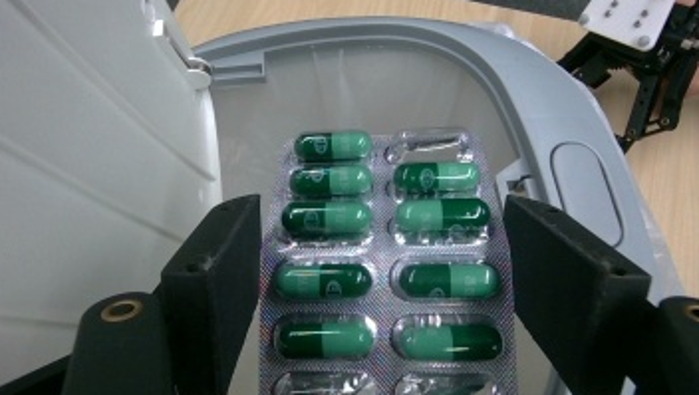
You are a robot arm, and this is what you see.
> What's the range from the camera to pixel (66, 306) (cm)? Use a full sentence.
The distance from the camera to pixel (66, 306) is 9.7 centimeters.
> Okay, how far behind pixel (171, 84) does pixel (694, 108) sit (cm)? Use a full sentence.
Taking pixel (171, 84) as the reference, pixel (694, 108) is farther away by 28.3 centimeters.
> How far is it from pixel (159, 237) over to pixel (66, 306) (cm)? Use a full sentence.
The distance separating pixel (159, 237) and pixel (66, 306) is roughly 4.7 centimeters.
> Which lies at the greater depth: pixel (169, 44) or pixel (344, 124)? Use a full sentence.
From the camera's viewpoint, the farther of pixel (169, 44) and pixel (344, 124) is pixel (344, 124).
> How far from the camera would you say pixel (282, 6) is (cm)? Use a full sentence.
Measured from the camera, pixel (282, 6) is 51.7 centimeters away.
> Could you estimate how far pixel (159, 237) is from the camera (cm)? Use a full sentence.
Pixel (159, 237) lies at roughly 14.3 centimeters from the camera.
